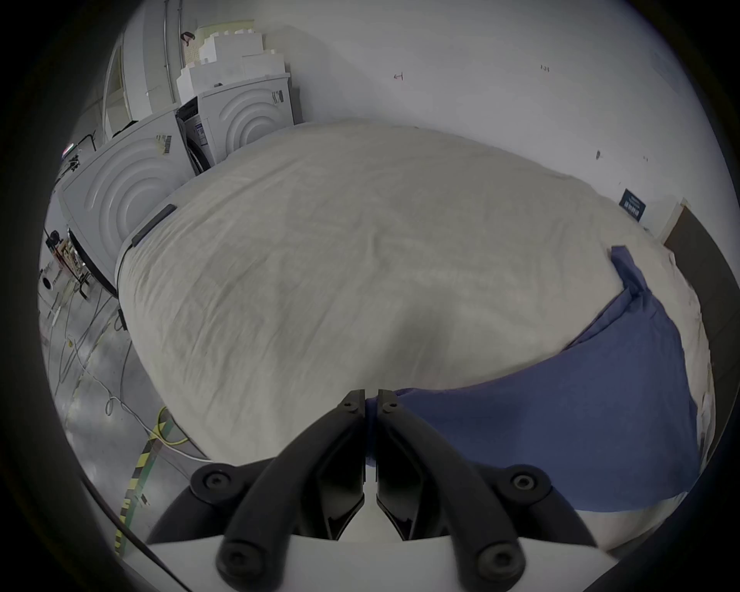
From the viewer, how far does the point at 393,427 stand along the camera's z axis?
0.073 m

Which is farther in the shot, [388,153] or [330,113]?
[330,113]

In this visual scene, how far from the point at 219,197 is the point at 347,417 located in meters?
0.531

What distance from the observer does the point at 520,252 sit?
25.2 cm

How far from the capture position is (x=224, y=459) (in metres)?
0.122

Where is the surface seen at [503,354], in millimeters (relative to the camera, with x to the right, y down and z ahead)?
(122, 53, 173)

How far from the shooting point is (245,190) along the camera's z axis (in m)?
0.383

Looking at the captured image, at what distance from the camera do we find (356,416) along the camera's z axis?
0.263ft

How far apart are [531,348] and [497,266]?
0.108 metres

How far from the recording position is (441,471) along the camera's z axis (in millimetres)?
48

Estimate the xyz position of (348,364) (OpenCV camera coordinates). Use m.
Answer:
(-0.018, 0.056, 0.174)

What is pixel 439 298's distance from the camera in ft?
0.689

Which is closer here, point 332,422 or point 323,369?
point 332,422

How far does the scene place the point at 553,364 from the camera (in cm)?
16.2

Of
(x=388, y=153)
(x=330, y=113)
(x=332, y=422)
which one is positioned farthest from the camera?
(x=330, y=113)

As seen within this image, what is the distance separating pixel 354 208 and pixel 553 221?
0.379m

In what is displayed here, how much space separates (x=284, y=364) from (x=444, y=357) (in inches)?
5.43

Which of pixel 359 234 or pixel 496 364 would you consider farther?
pixel 359 234

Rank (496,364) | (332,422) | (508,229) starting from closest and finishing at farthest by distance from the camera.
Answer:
1. (332,422)
2. (496,364)
3. (508,229)

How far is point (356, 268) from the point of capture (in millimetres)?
237

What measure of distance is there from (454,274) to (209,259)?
330 mm

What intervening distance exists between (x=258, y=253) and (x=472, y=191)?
1.223 feet

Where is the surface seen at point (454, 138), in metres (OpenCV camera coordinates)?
(0.319, -0.607, 0.656)
